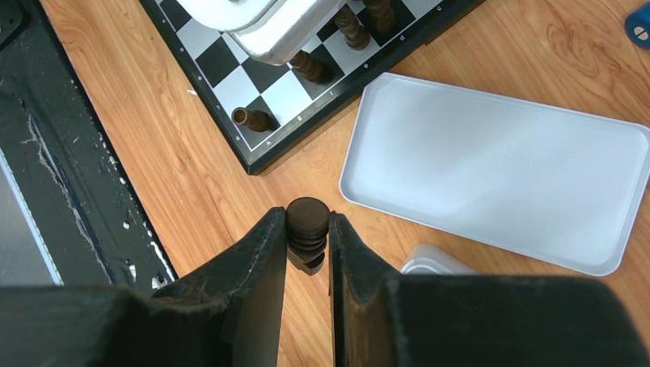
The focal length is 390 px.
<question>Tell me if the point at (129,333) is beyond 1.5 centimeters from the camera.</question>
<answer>yes</answer>
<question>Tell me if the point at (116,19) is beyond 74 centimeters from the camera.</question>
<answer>no</answer>
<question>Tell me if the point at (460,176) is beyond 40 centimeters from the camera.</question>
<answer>no</answer>
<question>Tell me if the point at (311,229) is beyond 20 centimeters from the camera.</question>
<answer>no</answer>
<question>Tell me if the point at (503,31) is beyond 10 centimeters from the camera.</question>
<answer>yes</answer>
